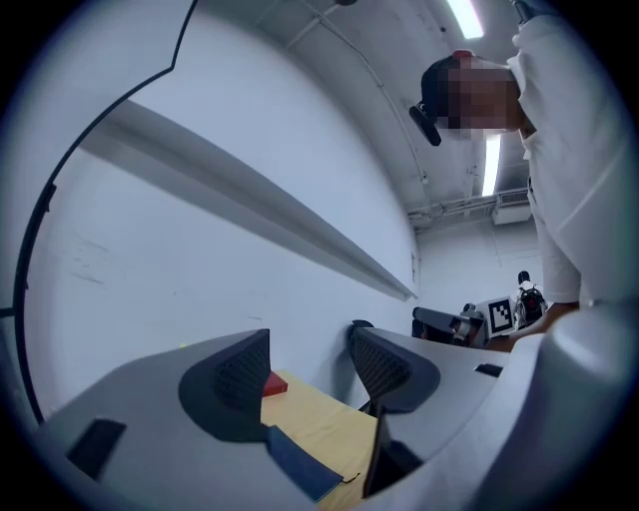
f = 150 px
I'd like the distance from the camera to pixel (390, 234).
154 centimetres.
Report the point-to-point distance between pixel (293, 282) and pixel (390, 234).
128 centimetres.
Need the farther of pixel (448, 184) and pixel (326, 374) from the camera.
Pixel (448, 184).
